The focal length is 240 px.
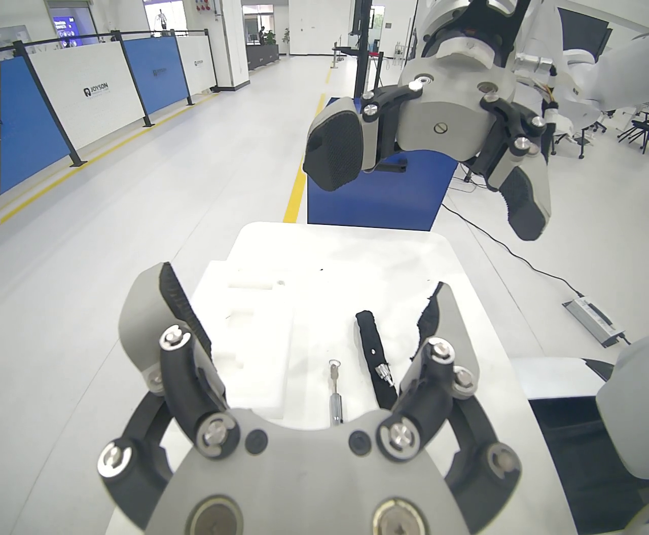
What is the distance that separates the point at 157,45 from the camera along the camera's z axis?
3398 millimetres

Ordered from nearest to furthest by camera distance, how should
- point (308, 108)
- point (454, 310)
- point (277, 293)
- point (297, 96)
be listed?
point (454, 310)
point (277, 293)
point (308, 108)
point (297, 96)

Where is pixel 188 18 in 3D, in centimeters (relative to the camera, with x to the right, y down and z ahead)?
(-236.7, -494.4, 431.0)

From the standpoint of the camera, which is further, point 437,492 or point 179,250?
point 179,250

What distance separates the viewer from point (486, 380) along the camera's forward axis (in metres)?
0.403

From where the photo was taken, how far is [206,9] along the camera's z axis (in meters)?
4.214

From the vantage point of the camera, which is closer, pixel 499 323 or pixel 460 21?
pixel 460 21

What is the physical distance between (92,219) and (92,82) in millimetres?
2124

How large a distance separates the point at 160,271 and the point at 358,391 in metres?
0.381

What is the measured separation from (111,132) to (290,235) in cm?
402.5

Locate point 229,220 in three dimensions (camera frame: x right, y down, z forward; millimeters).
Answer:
(-597, -383, 1786)

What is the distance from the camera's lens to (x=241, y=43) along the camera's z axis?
496.5 cm

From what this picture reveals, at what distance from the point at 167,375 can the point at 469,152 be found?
0.204m

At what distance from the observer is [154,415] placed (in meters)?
0.072

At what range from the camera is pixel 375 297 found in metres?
0.537

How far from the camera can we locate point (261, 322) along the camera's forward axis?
44.6cm

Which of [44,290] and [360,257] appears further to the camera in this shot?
[44,290]

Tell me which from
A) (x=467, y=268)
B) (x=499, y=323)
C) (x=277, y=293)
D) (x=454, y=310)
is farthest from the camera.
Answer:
(x=467, y=268)

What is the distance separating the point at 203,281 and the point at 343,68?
7641 mm

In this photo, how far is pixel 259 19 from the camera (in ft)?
18.359

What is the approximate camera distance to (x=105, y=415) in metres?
0.871

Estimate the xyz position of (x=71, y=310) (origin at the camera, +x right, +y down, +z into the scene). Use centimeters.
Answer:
(-125.1, 20.0, 120.0)

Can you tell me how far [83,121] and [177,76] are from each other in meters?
2.141
